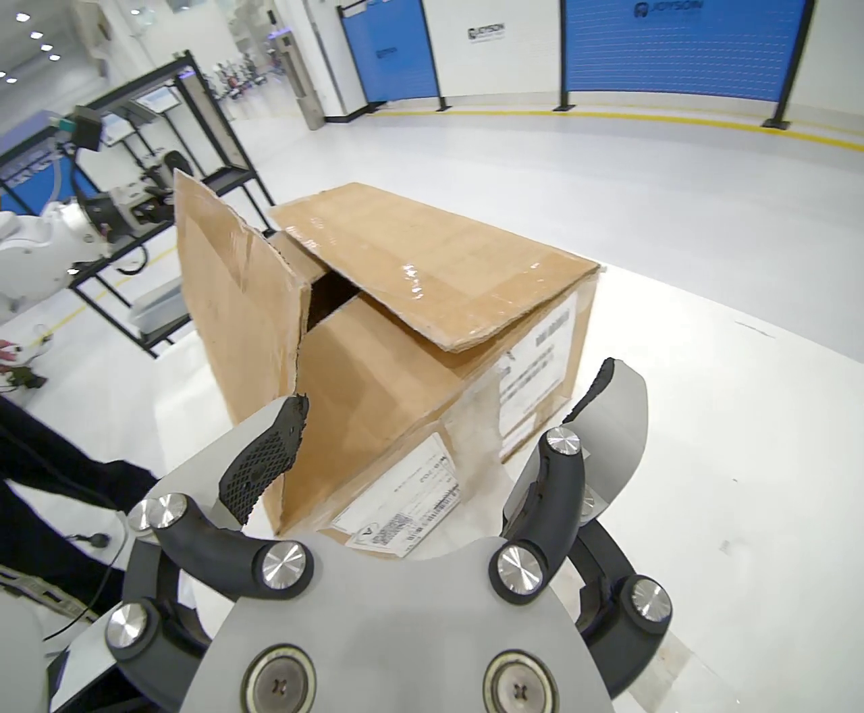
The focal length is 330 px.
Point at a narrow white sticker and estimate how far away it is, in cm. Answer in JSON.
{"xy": [520, 431], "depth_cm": 26.5}
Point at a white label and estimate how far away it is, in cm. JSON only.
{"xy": [532, 367], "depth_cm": 21.3}
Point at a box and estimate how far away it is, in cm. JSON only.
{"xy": [430, 335], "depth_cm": 17.3}
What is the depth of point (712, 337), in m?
0.312
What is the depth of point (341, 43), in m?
3.749
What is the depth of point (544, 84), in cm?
255.3
